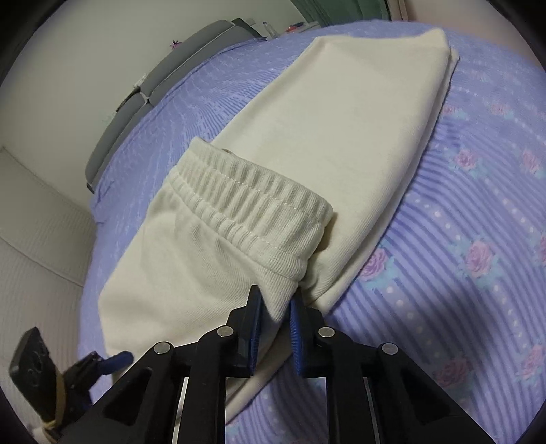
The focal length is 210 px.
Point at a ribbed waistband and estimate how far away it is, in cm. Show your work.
Position in the image: (262, 211)
Opposite edges: (227, 240), (267, 169)
Size in the image = √((267 − 227)² + (240 − 169)²) = 81 px
Actual size ≈ 4.7 cm
Distance = focal length × actual size ÷ size in the image = 210 × 4.7 ÷ 81 = 12.2 cm
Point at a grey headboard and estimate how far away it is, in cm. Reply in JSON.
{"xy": [179, 67], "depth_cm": 105.3}
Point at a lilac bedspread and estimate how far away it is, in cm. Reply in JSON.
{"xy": [452, 286], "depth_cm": 8.6}
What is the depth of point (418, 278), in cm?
10.0
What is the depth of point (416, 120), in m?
0.12
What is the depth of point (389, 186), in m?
0.12
